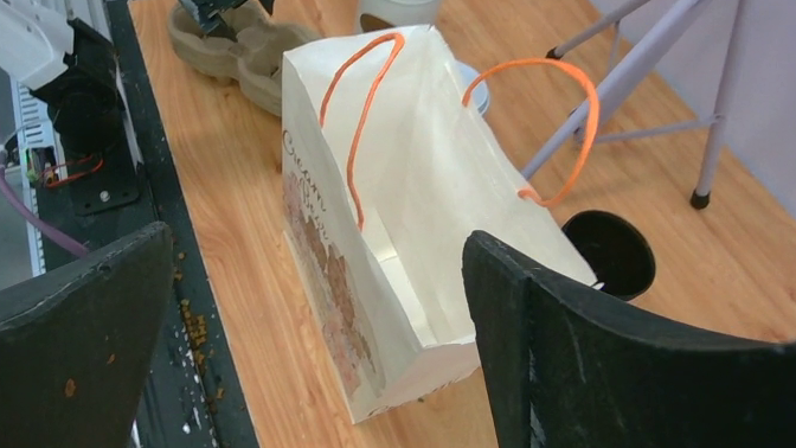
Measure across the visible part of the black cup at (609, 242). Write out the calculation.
True span ≈ 8.5 cm
Endpoints: (588, 211), (641, 291)
Span in the image = √((641 - 588)² + (291 - 211)²) = 96 px
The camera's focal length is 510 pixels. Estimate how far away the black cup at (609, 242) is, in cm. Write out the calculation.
Distance from the camera = focal length · true span / span in the image = 510 · 8.5 / 96 = 45.2 cm
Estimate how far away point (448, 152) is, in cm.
39.0
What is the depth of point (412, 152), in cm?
45.6
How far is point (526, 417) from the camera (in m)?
0.097
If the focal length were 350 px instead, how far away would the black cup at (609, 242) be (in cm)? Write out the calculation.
Distance from the camera = focal length · true span / span in the image = 350 · 8.5 / 96 = 31.0 cm
